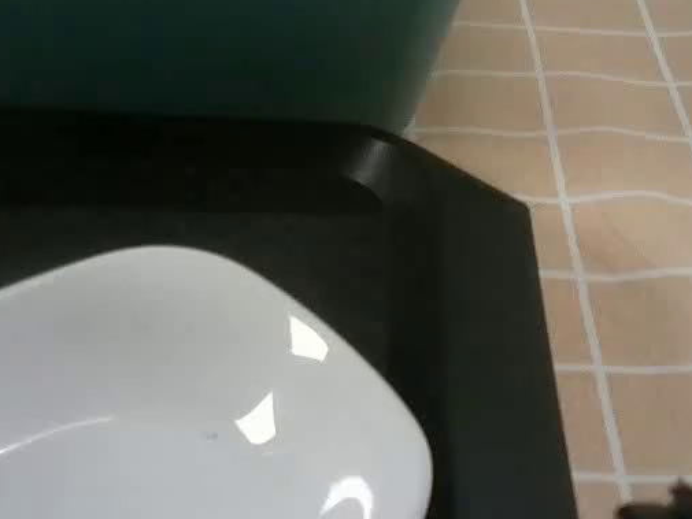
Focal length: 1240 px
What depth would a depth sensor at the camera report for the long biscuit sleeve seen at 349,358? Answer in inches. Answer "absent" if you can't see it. absent
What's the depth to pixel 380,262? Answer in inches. 14.2 inches.
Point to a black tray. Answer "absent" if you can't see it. 487,327
